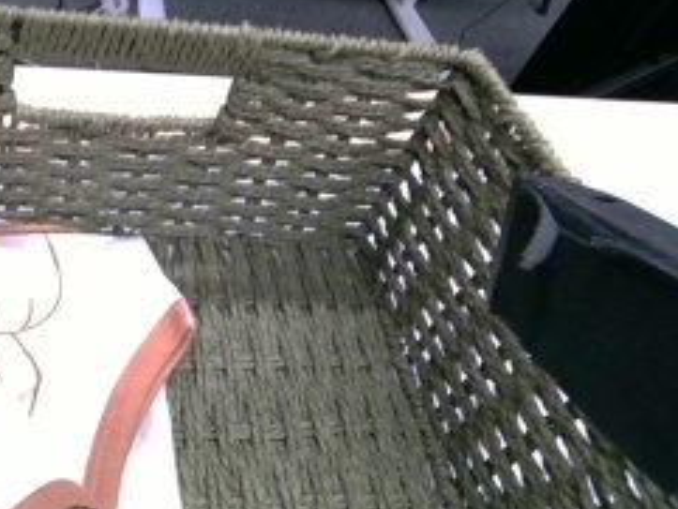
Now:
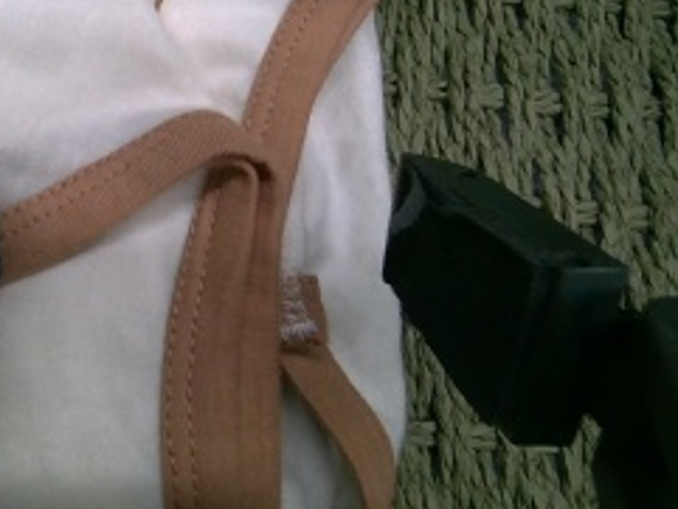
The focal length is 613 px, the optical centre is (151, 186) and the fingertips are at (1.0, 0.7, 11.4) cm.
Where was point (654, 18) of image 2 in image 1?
[331, 368]
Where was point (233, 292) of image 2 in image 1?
out of view
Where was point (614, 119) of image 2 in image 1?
[317, 437]
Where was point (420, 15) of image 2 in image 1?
[195, 385]
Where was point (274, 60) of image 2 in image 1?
[100, 438]
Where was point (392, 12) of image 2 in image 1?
[178, 385]
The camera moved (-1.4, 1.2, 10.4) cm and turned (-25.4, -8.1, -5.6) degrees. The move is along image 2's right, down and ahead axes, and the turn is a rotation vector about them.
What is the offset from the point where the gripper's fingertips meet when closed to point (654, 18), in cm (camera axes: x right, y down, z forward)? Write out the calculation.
Same point in image 1: (331, 368)
Lens distortion: small
With the camera's turn undone = (331, 368) rotated by (25.4, 8.1, 5.6) degrees = (416, 114)
Parallax in x = 416 − 654 = -238 px
Pixels from centre = 416 − 151 = 265 px
Depth = (focal length × move right − pixels from centre × move ahead) ÷ parallax = (613 × (-1.4) − 265 × 10.4) ÷ (-238) = (-858.2 − 2756) ÷ (-238) = -3614.2 ÷ (-238) = 15.2 cm
Right of the camera = (x − centre x) × depth ÷ focal length = (654 − 151) × 15.2 ÷ 613 = 12.5 cm
Down from the camera = (y − centre y) × depth ÷ focal length = (18 − 186) × 15.2 ÷ 613 = -4.2 cm
From the fingertips = (right, down, depth) − fingertips = (12.5, -4.2, 15.2) − (1.0, 0.7, 11.4) = (11.5, -4.9, 3.8) cm
If I closed now, would that point be between the fingertips? no
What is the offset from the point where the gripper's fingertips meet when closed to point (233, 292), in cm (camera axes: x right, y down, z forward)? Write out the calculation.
Same point in image 1: out of view, so can't triangulate
Depth by eye ≈ 10.1 cm
Right of the camera = (x − centre x) × depth ÷ focal length = (233 − 151) × 10.1 ÷ 613 = 1.4 cm
Down from the camera = (y − centre y) × depth ÷ focal length = (292 − 186) × 10.1 ÷ 613 = 1.7 cm
From the fingertips = (right, down, depth) − fingertips = (1.4, 1.7, 10.1) − (1.0, 0.7, 11.4) = (0.4, 1.0, -1.3) cm
If I closed now, would that point be between the fingertips? yes
